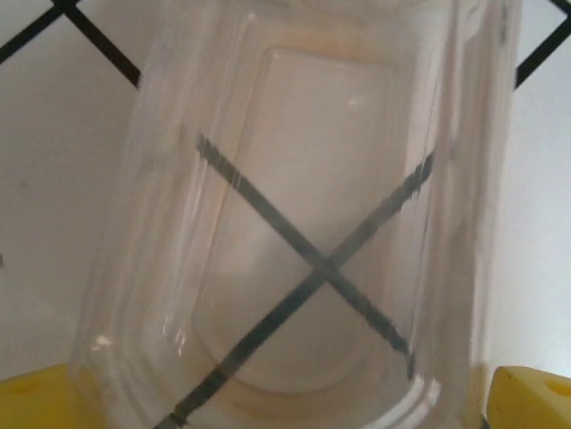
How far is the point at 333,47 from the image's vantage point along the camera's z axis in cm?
12.6

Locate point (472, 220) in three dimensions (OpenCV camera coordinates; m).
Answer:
(0.047, 0.002, 0.118)

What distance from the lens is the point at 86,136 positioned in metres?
0.121

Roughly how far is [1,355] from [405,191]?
105mm

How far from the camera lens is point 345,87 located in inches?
4.89

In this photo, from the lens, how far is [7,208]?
0.384 ft

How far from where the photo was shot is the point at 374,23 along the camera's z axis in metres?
0.127

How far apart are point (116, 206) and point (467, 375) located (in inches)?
3.71

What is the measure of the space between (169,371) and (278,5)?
0.098 m

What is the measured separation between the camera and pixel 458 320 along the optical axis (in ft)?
0.371

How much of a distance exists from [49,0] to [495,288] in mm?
139

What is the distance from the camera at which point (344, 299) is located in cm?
11.4

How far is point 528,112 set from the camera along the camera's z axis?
0.124 m

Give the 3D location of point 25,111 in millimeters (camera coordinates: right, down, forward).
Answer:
(-67, -27, 122)

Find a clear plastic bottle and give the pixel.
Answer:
(301, 226)
